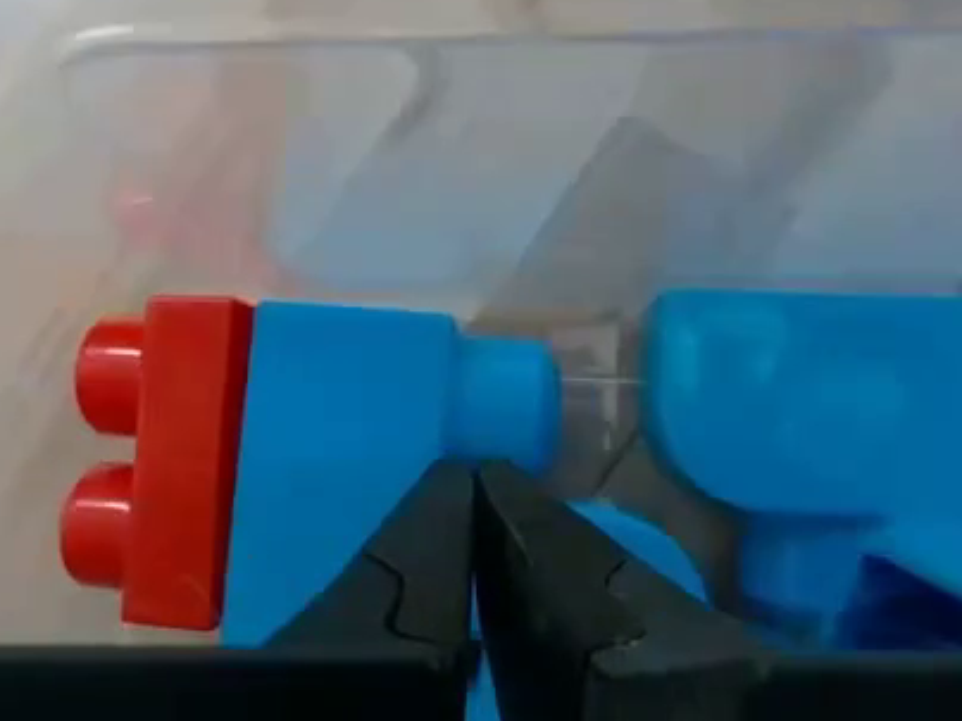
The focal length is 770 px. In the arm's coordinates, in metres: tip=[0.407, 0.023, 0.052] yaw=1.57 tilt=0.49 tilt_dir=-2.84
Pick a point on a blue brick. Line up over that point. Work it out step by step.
Blue brick: pixel (344, 460)
Where the gripper would land: (497, 480)
Error right in the image: about -0.023 m
Error up in the image: about 0.005 m
Image right, in the arm's axes = (cos(yaw), sin(yaw)) = (cos(1.57), sin(1.57)) = (0.001, 1.000)
Image up, in the arm's axes = (-sin(yaw), cos(yaw)) = (-1.000, 0.001)
Move = error right * image right + error up * image up = -0.023 * (0.001, 1.000) + 0.005 * (-1.000, 0.001) = (-0.005, -0.023) m
New position = tip + move = (0.407, 0.023) + (-0.005, -0.023) = (0.402, 0.000) m
Distance to move = sqrt((-0.005)^2 + (-0.023)^2) = 0.024 m
Already lined up (within 0.02 m)? 0.024 >= 0.02, so no
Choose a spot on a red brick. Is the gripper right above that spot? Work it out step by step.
Red brick: pixel (172, 486)
Where the gripper would land: (497, 480)
Error right in the image: about -0.055 m
Error up in the image: about 0.000 m
Image right, in the arm's axes = (cos(yaw), sin(yaw)) = (cos(1.57), sin(1.57)) = (0.001, 1.000)
Image up, in the arm's axes = (-sin(yaw), cos(yaw)) = (-1.000, 0.001)
Move = error right * image right + error up * image up = -0.055 * (0.001, 1.000) + 0.000 * (-1.000, 0.001) = (0.000, -0.055) m
New position = tip + move = (0.407, 0.023) + (0.000, -0.055) = (0.407, -0.032) m
Distance to move = sqrt(0.000^2 + (-0.055)^2) = 0.055 m
Lined up (within 0.02 m)? 0.055 >= 0.02, so no
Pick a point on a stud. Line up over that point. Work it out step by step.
Stud: pixel (508, 391)
Where the gripper would land: (497, 480)
Error right in the image: about 0.004 m
Error up in the image: about 0.017 m
Image right, in the arm's axes = (cos(yaw), sin(yaw)) = (cos(1.57), sin(1.57)) = (0.001, 1.000)
Image up, in the arm's axes = (-sin(yaw), cos(yaw)) = (-1.000, 0.001)
Move = error right * image right + error up * image up = 0.004 * (0.001, 1.000) + 0.017 * (-1.000, 0.001) = (-0.017, 0.004) m
New position = tip + move = (0.407, 0.023) + (-0.017, 0.004) = (0.390, 0.027) m
Distance to move = sqrt((-0.017)^2 + 0.004^2) = 0.017 m
Already lined up (within 0.02 m)? 0.017 < 0.02, so yes
